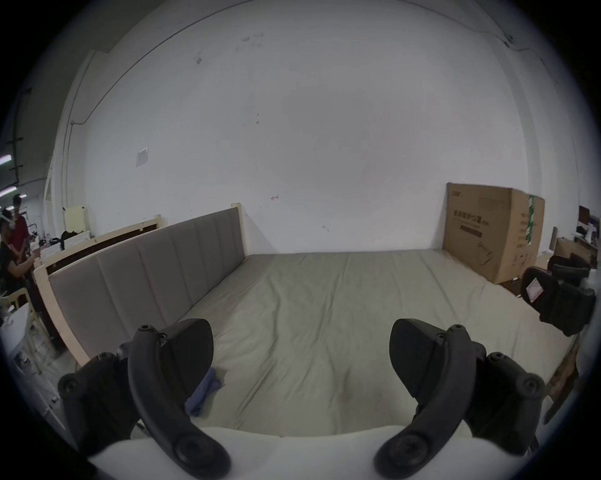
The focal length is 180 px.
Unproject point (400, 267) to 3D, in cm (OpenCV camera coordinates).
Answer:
(54.9, 14.6, 87.3)

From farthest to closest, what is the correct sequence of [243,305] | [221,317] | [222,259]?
1. [222,259]
2. [243,305]
3. [221,317]

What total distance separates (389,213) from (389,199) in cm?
9.4

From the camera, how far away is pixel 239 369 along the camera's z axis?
0.373 metres

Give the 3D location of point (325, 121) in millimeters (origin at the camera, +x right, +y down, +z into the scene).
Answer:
(157, -760, 964)

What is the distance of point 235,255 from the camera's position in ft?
3.514

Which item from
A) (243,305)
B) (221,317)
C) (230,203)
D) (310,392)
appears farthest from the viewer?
(230,203)

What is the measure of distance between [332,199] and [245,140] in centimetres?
72.4

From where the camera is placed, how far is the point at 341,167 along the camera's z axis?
1042 millimetres

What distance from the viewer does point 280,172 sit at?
110.1 centimetres

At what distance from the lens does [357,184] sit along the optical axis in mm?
1060

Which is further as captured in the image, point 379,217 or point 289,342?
point 379,217

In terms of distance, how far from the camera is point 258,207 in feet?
3.899

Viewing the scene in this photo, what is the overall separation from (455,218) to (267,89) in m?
1.577

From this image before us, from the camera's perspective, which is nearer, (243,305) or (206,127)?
(243,305)

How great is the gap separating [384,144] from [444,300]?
37.84 inches

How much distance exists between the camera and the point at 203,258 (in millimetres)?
755

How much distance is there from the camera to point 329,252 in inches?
47.65

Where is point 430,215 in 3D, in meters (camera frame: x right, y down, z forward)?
(0.920, -0.178, 1.040)

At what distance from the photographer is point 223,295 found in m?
0.737

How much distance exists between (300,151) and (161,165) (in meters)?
1.264

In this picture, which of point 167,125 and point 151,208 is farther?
point 151,208

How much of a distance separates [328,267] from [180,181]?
1338 millimetres
